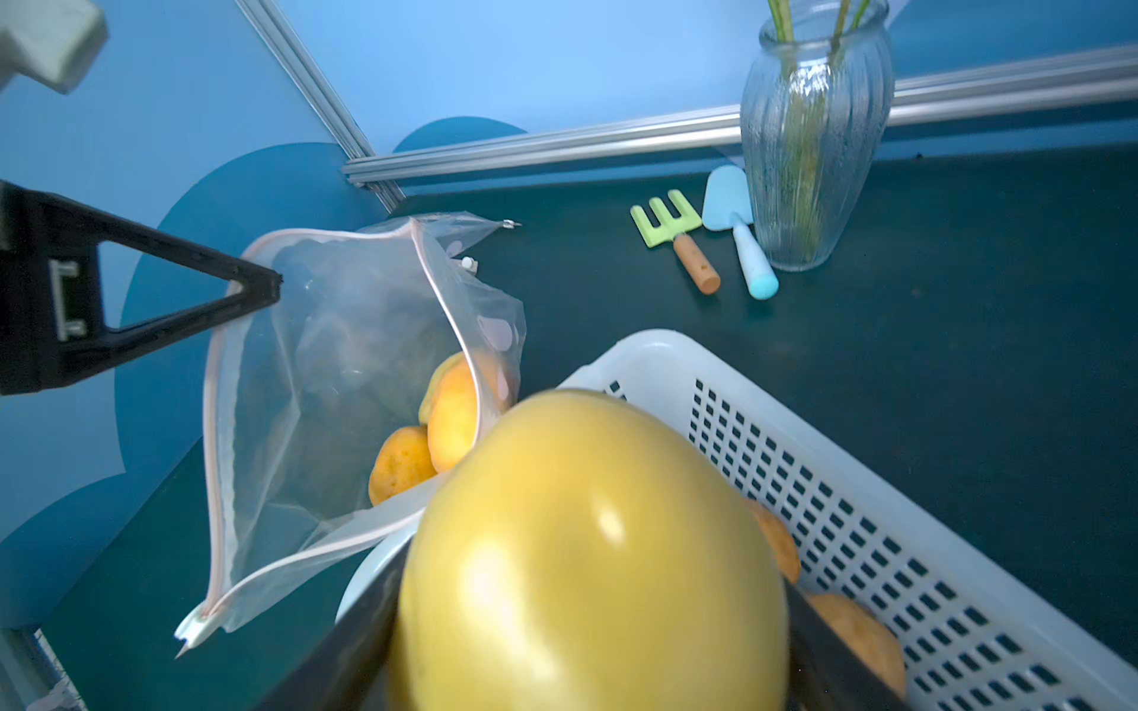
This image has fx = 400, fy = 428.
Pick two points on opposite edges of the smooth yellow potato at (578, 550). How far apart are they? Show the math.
Physical size: about 6.5 cm
Edges: (410, 550), (770, 550)
Size in pixels = 770 - 410 = 360 px
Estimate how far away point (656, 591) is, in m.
0.06
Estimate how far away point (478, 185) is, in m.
0.70
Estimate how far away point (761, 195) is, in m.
0.35
